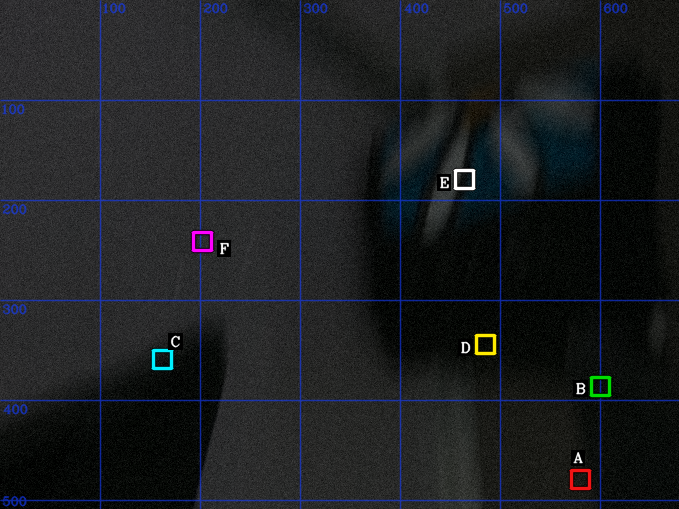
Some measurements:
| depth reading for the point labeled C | 122 mm |
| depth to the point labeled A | 435 mm |
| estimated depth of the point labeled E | 460 mm |
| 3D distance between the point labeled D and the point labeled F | 231 mm |
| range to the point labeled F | 401 mm |
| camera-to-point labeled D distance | 463 mm |
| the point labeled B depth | 118 mm |
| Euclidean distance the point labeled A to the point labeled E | 250 mm |
